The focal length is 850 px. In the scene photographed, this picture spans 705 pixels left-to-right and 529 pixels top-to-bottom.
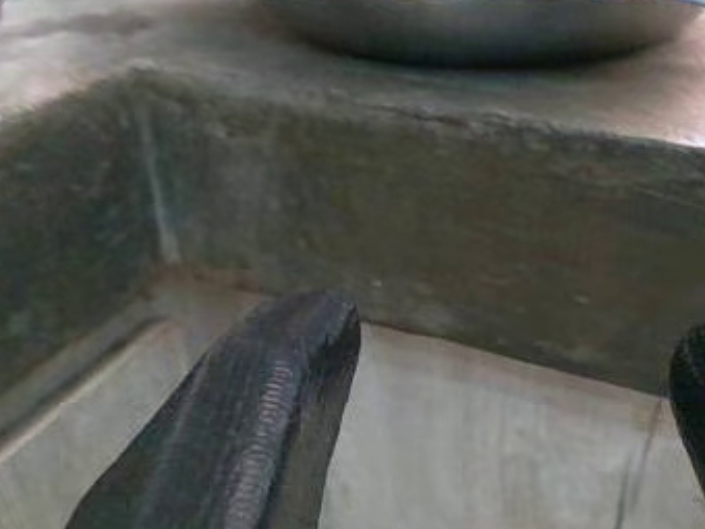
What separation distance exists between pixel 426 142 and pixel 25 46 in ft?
0.482

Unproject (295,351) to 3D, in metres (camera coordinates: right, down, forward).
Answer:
(-0.005, 0.008, 0.081)

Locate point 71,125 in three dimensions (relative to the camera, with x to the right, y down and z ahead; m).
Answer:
(-0.079, -0.040, 0.248)

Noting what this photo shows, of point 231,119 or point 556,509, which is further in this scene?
point 556,509

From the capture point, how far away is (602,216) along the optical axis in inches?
8.17

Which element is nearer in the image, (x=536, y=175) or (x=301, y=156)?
(x=536, y=175)

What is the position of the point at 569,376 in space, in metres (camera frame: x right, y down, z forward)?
(0.069, 0.036, 0.262)

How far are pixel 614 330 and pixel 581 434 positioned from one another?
66 millimetres

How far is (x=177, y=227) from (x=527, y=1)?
0.455 ft

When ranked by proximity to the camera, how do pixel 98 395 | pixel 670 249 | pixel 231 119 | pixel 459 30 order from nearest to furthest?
pixel 670 249
pixel 459 30
pixel 231 119
pixel 98 395

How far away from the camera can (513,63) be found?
24.2 cm

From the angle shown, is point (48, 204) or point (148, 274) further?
point (148, 274)

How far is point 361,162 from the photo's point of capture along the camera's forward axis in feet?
0.781

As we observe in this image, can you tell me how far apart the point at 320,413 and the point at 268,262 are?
196 mm

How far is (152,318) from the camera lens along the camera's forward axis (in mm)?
299

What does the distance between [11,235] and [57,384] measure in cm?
5.3

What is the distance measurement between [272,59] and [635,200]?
12.4 cm

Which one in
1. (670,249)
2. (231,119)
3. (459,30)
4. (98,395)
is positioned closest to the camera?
(670,249)

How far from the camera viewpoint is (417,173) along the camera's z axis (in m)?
0.230

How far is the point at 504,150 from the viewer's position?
0.702 ft

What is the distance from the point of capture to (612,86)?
0.750 feet

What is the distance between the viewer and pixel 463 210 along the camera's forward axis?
0.229 m

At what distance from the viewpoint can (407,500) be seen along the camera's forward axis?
34.2cm
